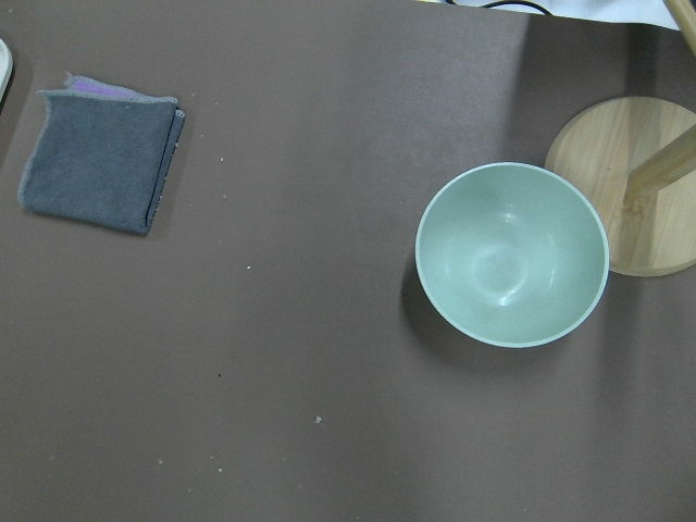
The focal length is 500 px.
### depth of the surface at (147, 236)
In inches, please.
17.4in

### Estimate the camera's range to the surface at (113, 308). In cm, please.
43.3cm

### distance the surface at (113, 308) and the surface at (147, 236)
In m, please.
0.068m

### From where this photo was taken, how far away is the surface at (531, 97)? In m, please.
0.436m

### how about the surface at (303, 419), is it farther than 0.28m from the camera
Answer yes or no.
yes

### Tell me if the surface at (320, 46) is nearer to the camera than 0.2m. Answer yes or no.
no

